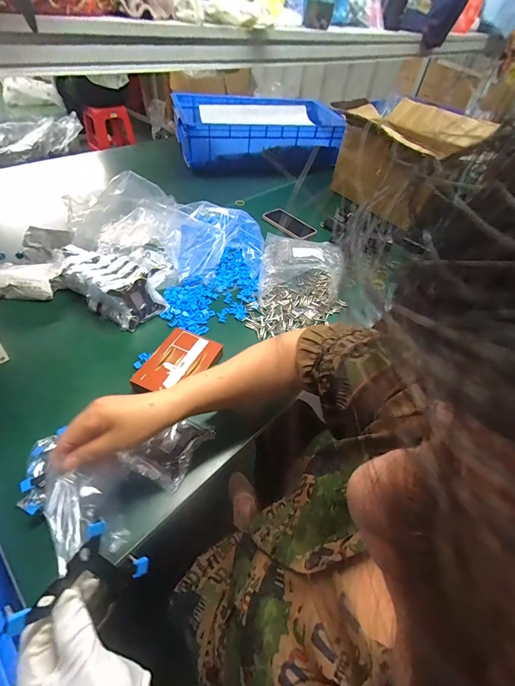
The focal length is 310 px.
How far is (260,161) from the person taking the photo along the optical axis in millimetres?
1195

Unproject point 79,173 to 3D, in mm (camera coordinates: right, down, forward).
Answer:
(-672, -642, 1160)

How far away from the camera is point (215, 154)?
1.161 metres

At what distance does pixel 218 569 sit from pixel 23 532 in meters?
0.297

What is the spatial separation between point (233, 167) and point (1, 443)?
1.148m

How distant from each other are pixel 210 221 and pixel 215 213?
2.7 cm

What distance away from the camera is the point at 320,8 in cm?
71.4

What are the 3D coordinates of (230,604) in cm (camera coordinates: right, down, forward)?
(-3.8, 37.0, 43.5)

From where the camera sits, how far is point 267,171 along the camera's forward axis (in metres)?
1.222

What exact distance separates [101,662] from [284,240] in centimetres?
84.7

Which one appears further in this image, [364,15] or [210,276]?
[364,15]

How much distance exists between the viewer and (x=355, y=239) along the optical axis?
882 mm

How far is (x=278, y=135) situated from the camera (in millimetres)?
1154

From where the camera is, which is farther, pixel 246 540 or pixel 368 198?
pixel 368 198

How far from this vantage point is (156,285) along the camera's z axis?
0.709 metres

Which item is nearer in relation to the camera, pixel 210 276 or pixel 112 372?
pixel 112 372

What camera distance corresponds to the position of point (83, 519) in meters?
0.325

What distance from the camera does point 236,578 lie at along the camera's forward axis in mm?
466

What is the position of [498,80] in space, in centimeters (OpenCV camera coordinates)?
(118.1, -128.7, 150.5)

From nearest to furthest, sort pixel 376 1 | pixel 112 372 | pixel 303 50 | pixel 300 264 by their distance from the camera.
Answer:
pixel 112 372
pixel 300 264
pixel 303 50
pixel 376 1

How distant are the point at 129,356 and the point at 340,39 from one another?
955 millimetres

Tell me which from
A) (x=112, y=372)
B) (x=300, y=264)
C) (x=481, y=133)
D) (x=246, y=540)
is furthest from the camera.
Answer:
(x=481, y=133)

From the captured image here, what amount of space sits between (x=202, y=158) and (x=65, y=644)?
1.315 m
